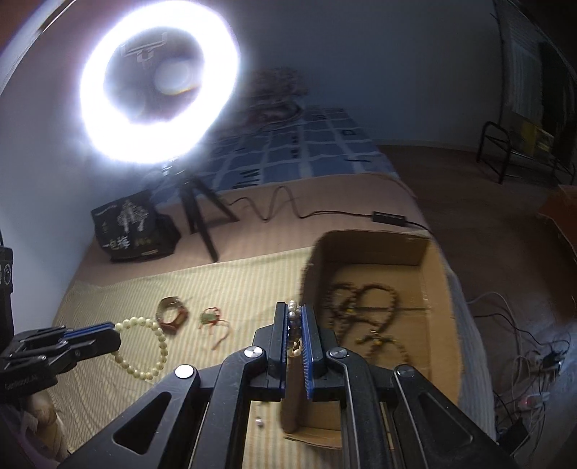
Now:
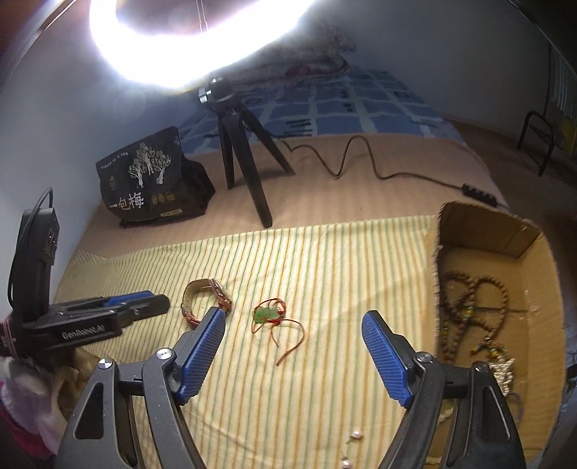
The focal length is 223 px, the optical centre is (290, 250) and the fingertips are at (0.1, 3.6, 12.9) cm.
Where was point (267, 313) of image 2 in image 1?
[209, 317]
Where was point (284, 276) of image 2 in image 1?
[221, 293]
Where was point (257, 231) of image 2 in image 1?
[206, 264]
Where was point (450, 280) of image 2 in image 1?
[338, 288]
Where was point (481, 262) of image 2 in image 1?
[374, 272]
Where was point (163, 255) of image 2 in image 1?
[144, 283]
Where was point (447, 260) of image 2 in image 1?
[337, 274]
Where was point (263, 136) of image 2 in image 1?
[210, 196]
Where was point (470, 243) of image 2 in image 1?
[364, 260]
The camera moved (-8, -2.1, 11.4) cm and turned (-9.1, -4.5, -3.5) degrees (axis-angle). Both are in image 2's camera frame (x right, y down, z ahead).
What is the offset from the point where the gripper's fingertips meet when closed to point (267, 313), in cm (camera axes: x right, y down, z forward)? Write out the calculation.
In image 1: (209, 317)
Lens distortion: too large to triangulate
Depth ≈ 22.1 cm
Right of the camera ≈ -2.4 cm
Down from the camera ≈ 6.5 cm
Offset = (right, down, depth) - fingertips = (-2.4, 6.5, 22.1) - (0.1, 3.6, 12.9) = (-2.5, 2.9, 9.2) cm
Between the fingers? no
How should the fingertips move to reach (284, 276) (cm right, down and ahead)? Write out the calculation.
In image 1: (221, 293)
Lens distortion: too large to triangulate
Depth ≈ 24.4 cm
Right of the camera = (x - centre x) * depth / focal length = (284 - 290) * 24.4 / 223 = -0.7 cm
Down from the camera = (y - centre y) * depth / focal length = (276 - 250) * 24.4 / 223 = 2.8 cm
Offset = (right, down, depth) - fingertips = (-0.7, 2.8, 24.4) - (0.1, 3.6, 12.9) = (-0.8, -0.8, 11.5) cm
Between the fingers? no
